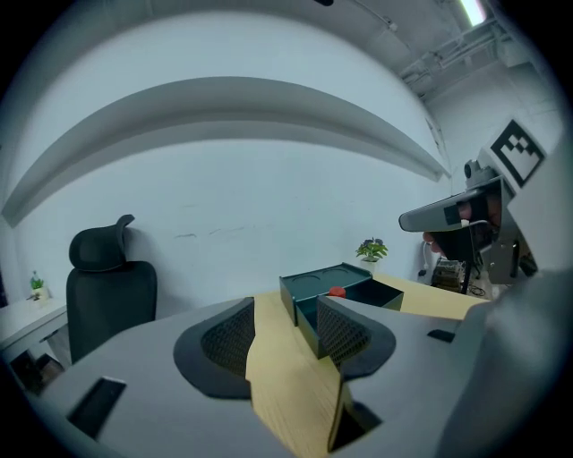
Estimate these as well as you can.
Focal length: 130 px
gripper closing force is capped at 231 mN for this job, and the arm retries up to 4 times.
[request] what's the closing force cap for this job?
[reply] 231 mN
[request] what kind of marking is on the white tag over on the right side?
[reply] it has a black and white blocky square pattern, like a printed tracking marker.
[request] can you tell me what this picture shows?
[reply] a wide-angle view past a gripper's two dark fingers toward a table with an open dark green box, with a black office chair and a white wall behind.
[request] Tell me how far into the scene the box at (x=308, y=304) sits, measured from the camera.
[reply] Around 29.4 centimetres.
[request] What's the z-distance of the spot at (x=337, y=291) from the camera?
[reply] Around 23.3 centimetres.
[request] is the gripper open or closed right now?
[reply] the gripper is open, with a clear gap between its two fingers.
